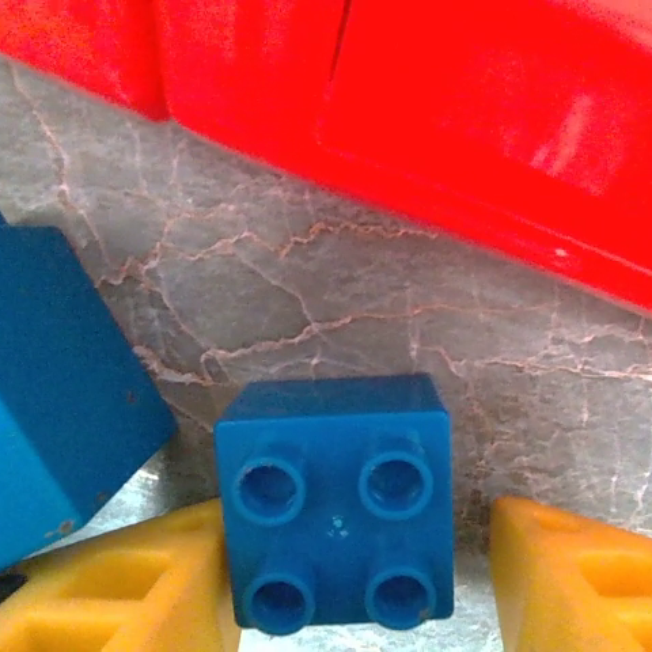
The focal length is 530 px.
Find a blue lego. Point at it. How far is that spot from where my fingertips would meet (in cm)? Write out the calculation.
Where the fingertips would meet: at (373, 521), depth ≈ 9.3 cm
Blue lego: at (333, 467), depth ≈ 7.2 cm
Ahead = object depth − fingertip depth = 7.2 − 9.3 = -2.1 cm
Right of the fingertips ≈ -0.5 cm
Down from the fingertips ≈ -1.5 cm
Distance = √(ahead² + right² + down²) = √((-2.1)² + (-0.5)² + (-1.5)²) = 2.6 cm
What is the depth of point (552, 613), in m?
0.063
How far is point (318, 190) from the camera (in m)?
0.084
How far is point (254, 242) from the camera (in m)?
0.085
